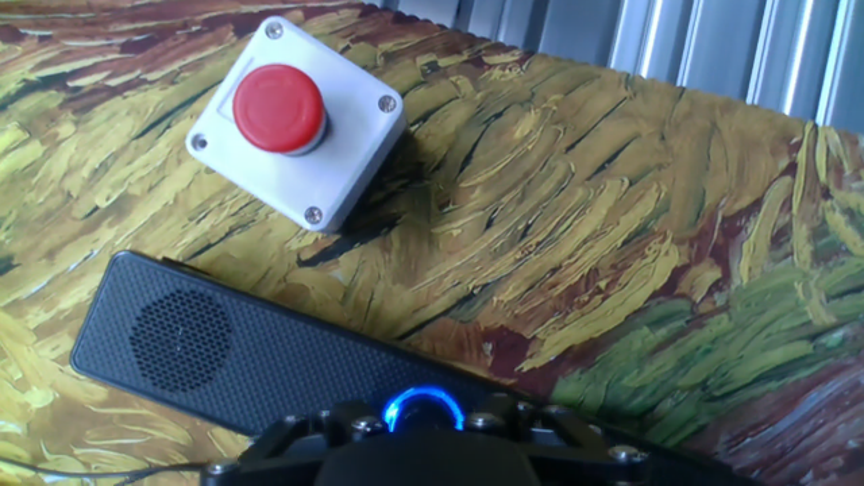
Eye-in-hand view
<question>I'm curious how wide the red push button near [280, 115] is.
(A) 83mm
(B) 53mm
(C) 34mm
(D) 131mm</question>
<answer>(C) 34mm</answer>
